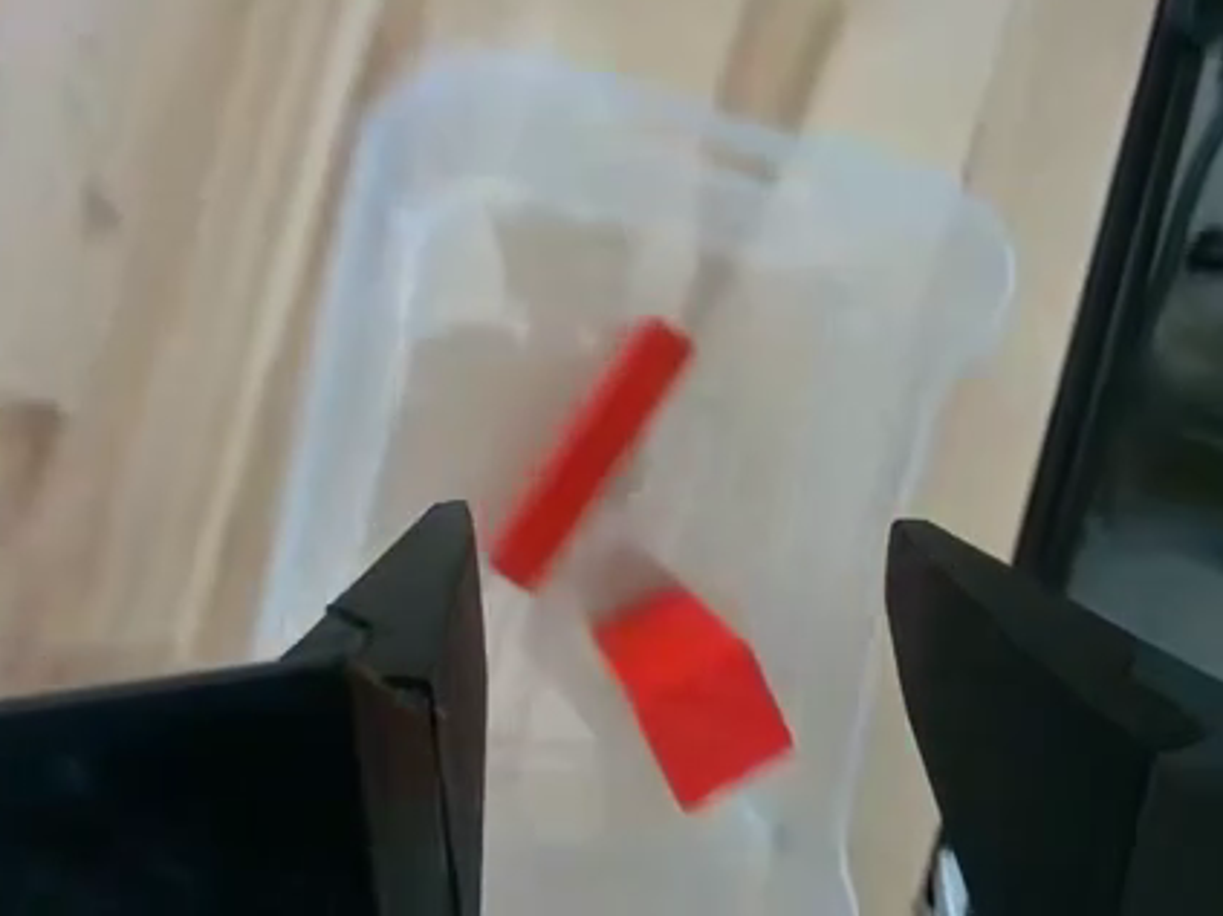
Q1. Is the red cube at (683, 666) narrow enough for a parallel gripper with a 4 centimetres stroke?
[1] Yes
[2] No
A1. 1

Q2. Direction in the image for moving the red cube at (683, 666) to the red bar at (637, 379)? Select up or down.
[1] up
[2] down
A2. 1

